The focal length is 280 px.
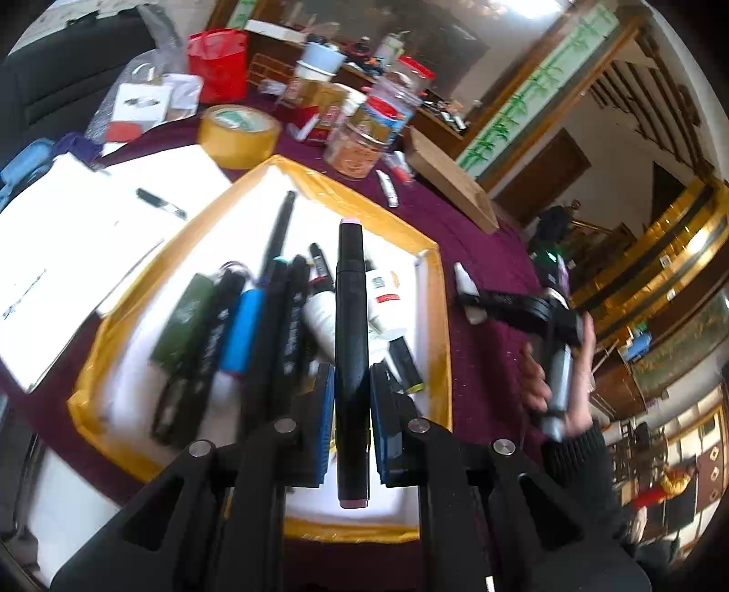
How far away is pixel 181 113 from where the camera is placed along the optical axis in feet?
2.34

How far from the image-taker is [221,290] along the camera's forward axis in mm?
189

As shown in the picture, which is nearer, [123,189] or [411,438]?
[411,438]

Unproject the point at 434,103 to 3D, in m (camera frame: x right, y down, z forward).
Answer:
(0.415, -0.966, 1.095)

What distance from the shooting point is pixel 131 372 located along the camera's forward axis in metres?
0.13

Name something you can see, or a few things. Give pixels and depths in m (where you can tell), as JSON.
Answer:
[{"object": "black marker", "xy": [351, 296], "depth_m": 0.133}, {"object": "tape roll", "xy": [239, 130], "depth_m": 0.266}, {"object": "red bag", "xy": [219, 64]}, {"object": "yellow-rimmed tray", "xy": [440, 328], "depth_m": 0.254}, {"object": "bottle", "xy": [465, 280], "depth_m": 0.396}]

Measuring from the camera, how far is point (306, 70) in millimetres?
355

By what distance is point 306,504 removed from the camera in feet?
0.46

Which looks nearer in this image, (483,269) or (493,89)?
(483,269)

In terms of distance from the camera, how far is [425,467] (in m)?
0.06

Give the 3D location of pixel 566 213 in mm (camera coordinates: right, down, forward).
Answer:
(2520, -1000, 2453)

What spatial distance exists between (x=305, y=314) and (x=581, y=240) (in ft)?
12.88

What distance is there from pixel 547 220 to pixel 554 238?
23.8 cm

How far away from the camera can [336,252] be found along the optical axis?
294mm

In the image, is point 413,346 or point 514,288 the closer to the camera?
point 413,346

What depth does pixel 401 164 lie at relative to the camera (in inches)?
21.76

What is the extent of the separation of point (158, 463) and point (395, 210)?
448 millimetres

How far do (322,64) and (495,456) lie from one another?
1.752ft
